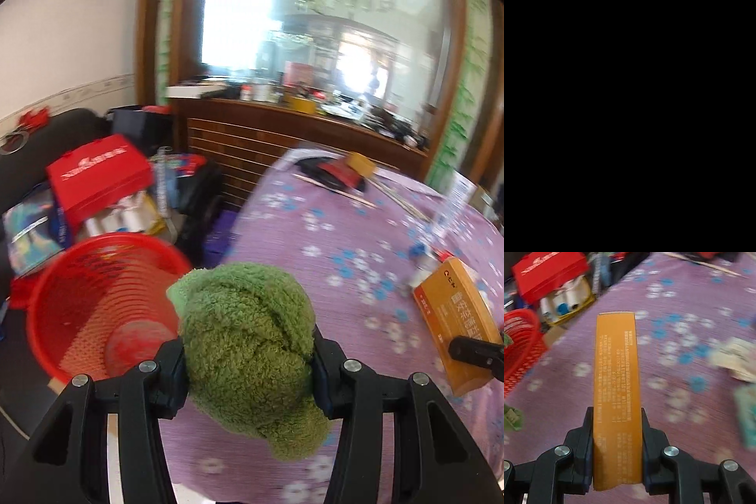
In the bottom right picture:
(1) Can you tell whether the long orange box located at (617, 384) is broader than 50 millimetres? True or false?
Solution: False.
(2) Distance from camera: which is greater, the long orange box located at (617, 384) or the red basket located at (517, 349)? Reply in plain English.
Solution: In this photo, of the long orange box located at (617, 384) and the red basket located at (517, 349), the more distant one is the red basket.
